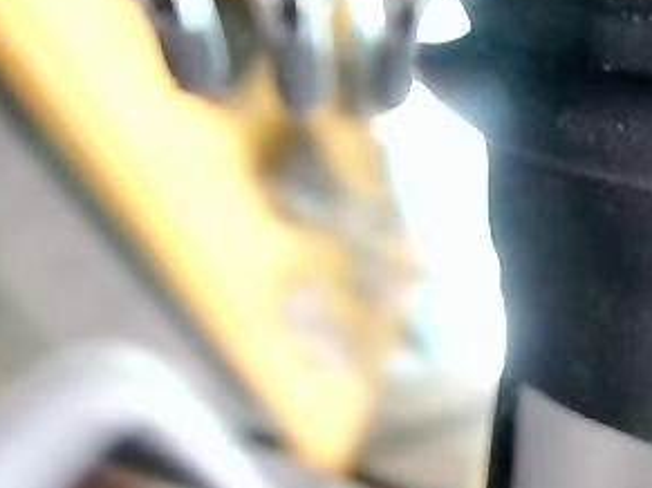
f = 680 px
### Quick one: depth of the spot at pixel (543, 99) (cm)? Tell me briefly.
Seen from the camera, the spot at pixel (543, 99) lies at a depth of 6.7 centimeters.

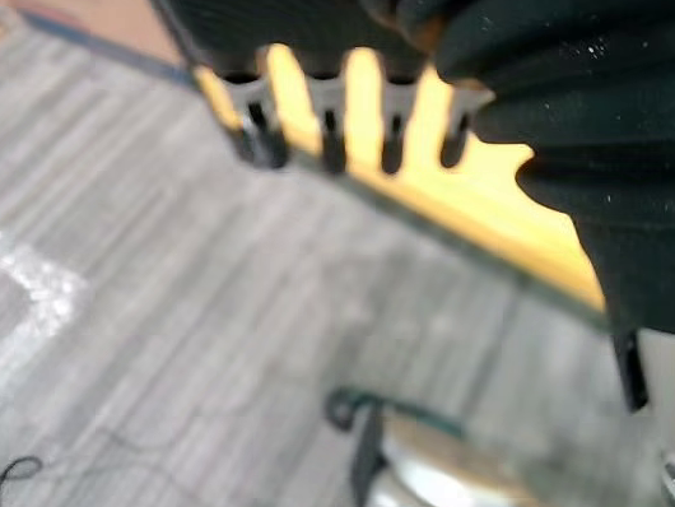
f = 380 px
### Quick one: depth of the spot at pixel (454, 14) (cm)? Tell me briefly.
Seen from the camera, the spot at pixel (454, 14) lies at a depth of 5.9 centimeters.

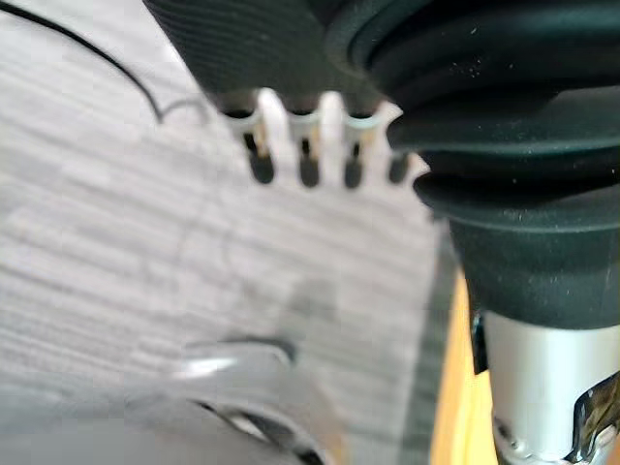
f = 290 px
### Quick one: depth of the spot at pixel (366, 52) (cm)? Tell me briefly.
Seen from the camera, the spot at pixel (366, 52) lies at a depth of 6.9 centimeters.

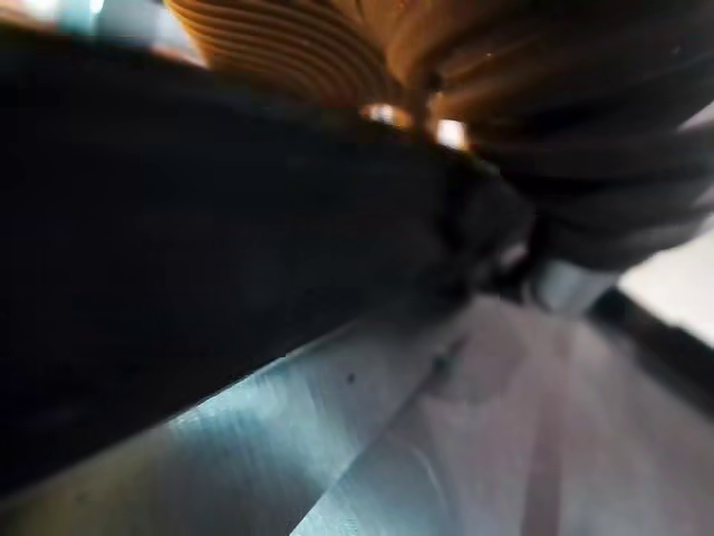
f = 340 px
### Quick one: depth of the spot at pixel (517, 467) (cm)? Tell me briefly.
Seen from the camera, the spot at pixel (517, 467) lies at a depth of 9.7 centimeters.

